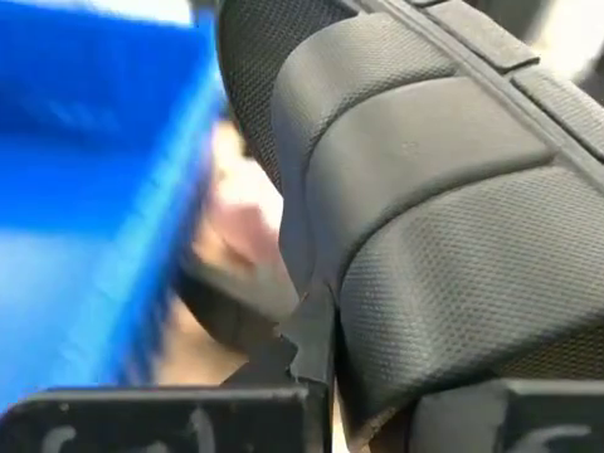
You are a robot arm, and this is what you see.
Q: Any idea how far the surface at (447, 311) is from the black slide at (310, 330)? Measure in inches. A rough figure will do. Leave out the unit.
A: 1
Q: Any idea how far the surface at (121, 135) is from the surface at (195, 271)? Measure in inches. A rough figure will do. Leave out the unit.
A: 12
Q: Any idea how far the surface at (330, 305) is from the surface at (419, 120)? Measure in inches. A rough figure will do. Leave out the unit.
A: 2
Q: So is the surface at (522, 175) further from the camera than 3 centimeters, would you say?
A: Yes
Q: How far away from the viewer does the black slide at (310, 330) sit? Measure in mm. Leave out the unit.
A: 76
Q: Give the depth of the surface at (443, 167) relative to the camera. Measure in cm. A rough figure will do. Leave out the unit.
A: 8
